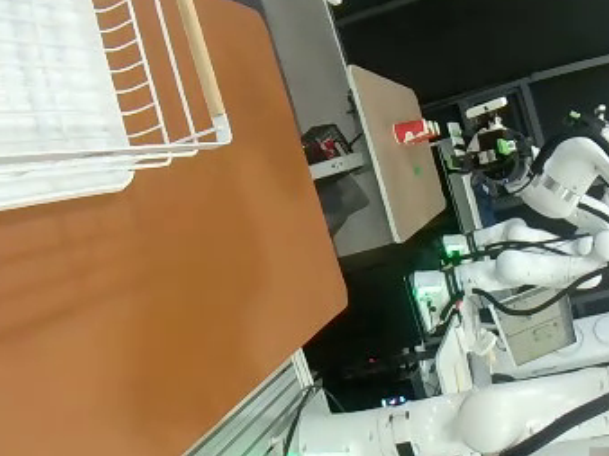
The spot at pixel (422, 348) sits 2.10 m from the camera.
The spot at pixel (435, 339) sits 2.10 m from the camera.
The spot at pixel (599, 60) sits 4.22 m from the camera.
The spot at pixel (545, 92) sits 4.44 m from the camera.
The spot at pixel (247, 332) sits 0.85 m from the camera.
